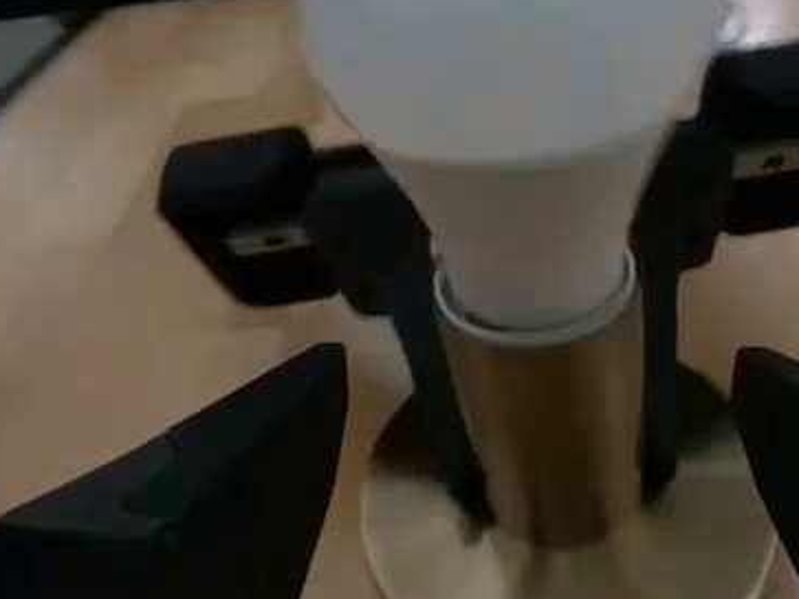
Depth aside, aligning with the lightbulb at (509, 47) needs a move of 6 millimeters to the left and 48 millimeters up.
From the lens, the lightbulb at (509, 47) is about 86 millimeters away.
